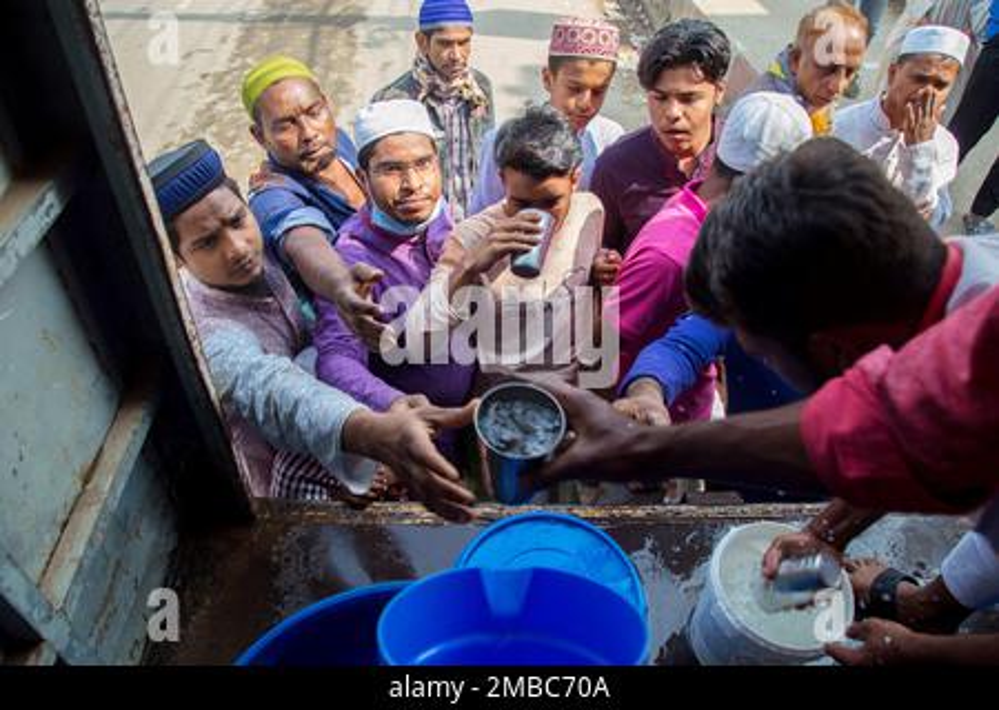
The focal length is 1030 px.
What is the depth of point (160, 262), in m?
1.49
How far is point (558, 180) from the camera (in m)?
2.03
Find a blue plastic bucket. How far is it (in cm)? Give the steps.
Location: (511, 622)
Edges: (380, 620), (647, 626)
Apparent span = sqrt((647 - 380)^2 + (626 - 620)^2) = 267 px
Real span ≈ 35.8 cm
Distance = focal length * real span / apparent span = 1030 * 35.8 / 267 = 138.1 cm
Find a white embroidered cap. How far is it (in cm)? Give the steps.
Location: (762, 129)
Edges: (718, 154), (804, 109)
Apparent span = sqrt((804 - 718)^2 + (154 - 109)^2) = 97 px
Real span ≈ 18.6 cm
Distance = focal length * real span / apparent span = 1030 * 18.6 / 97 = 197.5 cm
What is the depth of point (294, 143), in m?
2.42
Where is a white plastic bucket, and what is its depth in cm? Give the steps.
Location: (747, 622)
Edges: (707, 584), (838, 640)
Apparent span = sqrt((838 - 707)^2 + (640 - 584)^2) = 142 px
Real span ≈ 20.3 cm
Distance = focal length * real span / apparent span = 1030 * 20.3 / 142 = 147.2 cm
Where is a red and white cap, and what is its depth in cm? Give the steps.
Location: (584, 38)
Edges: (551, 36), (620, 41)
Apparent span = sqrt((620 - 551)^2 + (41 - 36)^2) = 69 px
Real span ≈ 18.6 cm
Distance = focal length * real span / apparent span = 1030 * 18.6 / 69 = 277.7 cm
